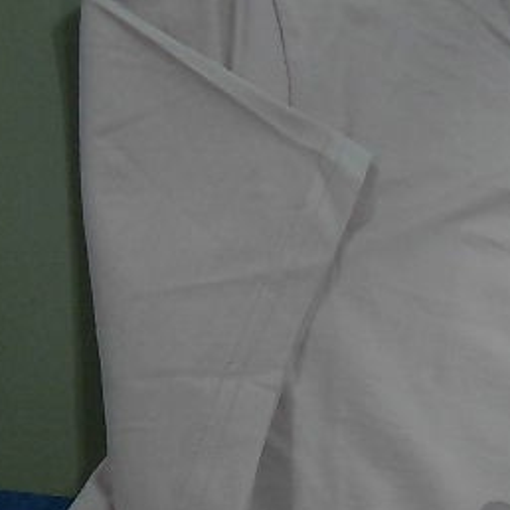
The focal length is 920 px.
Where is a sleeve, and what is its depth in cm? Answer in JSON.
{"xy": [220, 194], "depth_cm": 33.0}
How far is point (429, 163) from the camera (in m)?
0.373
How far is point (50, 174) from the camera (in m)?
0.308
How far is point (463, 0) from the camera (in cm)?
40.6
